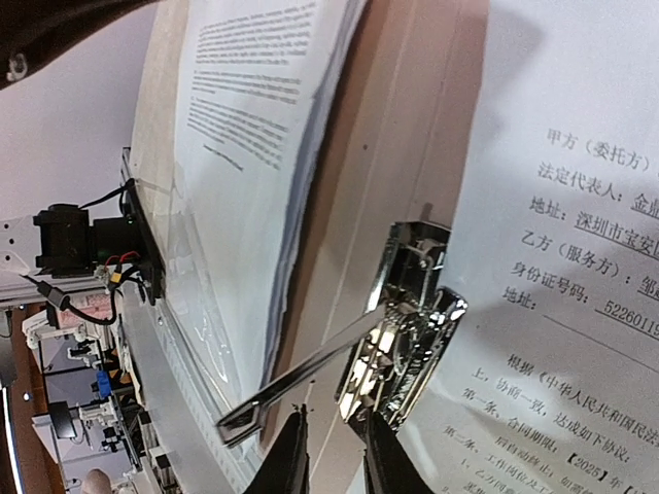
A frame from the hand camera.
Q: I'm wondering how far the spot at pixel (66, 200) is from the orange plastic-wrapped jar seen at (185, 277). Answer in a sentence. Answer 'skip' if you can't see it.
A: skip
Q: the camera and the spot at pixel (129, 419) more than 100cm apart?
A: yes
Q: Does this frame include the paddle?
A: no
